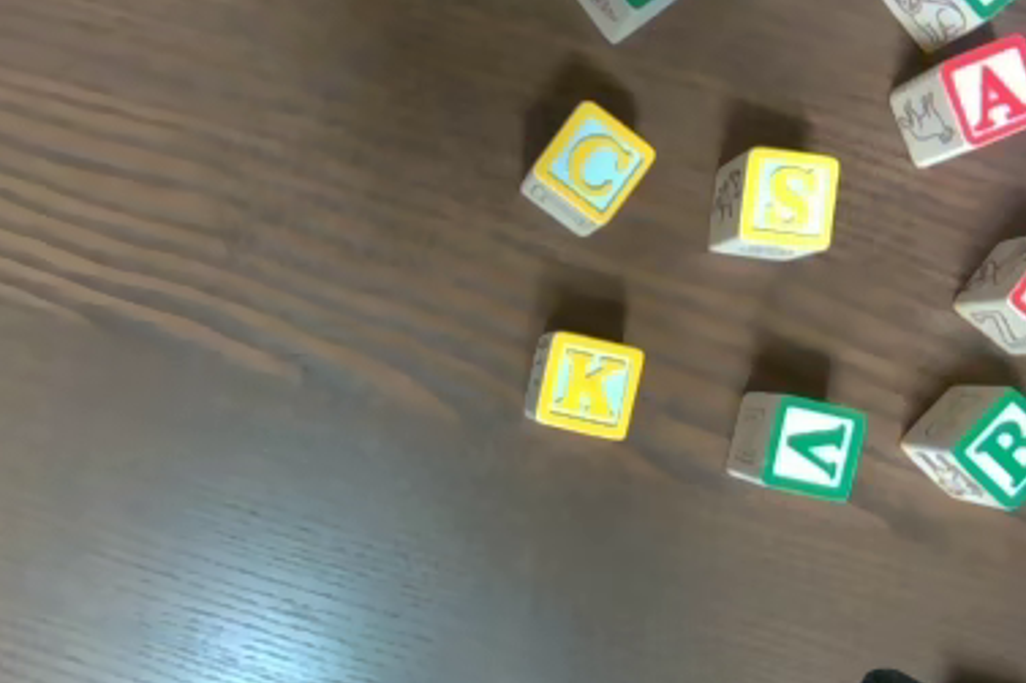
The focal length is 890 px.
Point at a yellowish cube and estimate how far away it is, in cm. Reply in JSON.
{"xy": [586, 376], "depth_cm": 28.5}
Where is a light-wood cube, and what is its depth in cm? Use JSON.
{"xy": [771, 213], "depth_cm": 28.3}
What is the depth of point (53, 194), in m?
0.312
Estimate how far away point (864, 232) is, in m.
0.313
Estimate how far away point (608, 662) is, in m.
0.321
